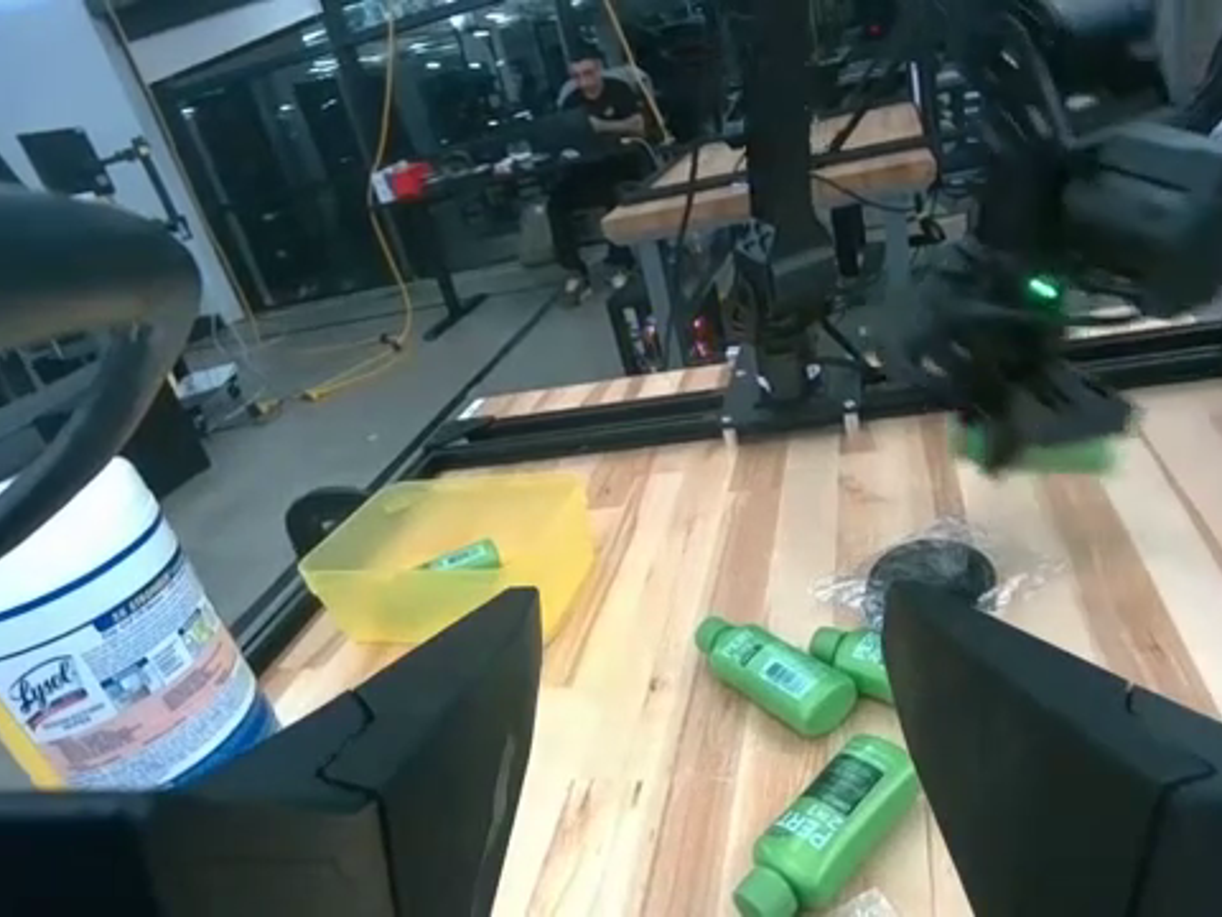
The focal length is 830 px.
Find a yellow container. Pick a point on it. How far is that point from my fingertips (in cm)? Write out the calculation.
Where the fingertips would meet: pixel (723, 611), depth ~ 11.0 cm
Yellow container: pixel (395, 602), depth ~ 56.4 cm
Ahead = object depth - fingertip depth = 56.4 - 11.0 = 45.4 cm
Right of the fingertips ~ -18.2 cm
Down from the fingertips ~ 7.4 cm
Straight-line distance = sqrt(ahead**2 + right**2 + down**2) = sqrt(45.4**2 + (-18.2)**2 + 7.4**2) = 49.5 cm
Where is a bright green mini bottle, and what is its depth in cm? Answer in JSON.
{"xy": [849, 648], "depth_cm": 43.9}
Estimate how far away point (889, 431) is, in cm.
70.3
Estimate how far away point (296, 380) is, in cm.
443.8
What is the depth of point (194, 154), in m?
4.807
